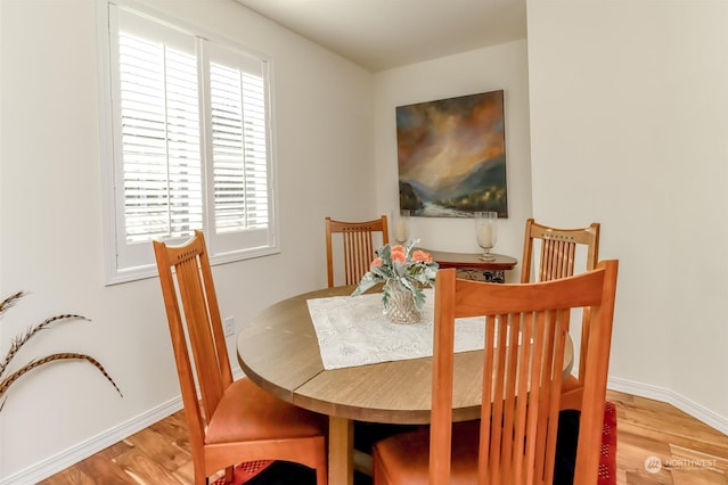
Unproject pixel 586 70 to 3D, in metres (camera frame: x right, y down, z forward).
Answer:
(1.35, -1.05, 2.38)

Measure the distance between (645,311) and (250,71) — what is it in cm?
296

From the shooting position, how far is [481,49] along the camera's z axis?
3.45 m

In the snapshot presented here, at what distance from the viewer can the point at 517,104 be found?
130 inches

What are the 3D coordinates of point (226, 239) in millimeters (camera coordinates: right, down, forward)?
(-905, -18, 2578)

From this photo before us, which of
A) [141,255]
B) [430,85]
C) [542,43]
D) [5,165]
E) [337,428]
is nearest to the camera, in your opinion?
[337,428]

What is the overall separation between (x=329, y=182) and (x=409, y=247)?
1.99 m

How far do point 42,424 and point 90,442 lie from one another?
0.24 metres

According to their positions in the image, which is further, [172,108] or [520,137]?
[520,137]

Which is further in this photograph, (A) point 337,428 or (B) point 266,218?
(B) point 266,218

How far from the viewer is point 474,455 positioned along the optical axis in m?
1.04

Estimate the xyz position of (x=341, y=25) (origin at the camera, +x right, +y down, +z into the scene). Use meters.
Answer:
(-0.17, -1.63, 2.95)

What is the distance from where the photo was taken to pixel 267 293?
113 inches

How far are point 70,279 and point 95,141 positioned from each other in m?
0.67

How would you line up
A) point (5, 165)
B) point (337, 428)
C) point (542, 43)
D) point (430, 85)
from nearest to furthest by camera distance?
point (337, 428) → point (5, 165) → point (542, 43) → point (430, 85)

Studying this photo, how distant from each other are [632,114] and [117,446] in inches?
130

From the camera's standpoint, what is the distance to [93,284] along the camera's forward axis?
1.92m

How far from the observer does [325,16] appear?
2796 millimetres

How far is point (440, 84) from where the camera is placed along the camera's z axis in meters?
3.67

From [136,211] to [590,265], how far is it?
216 cm

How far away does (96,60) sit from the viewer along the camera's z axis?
1.90 m

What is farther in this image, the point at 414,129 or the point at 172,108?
the point at 414,129

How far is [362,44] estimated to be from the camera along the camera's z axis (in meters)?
3.33
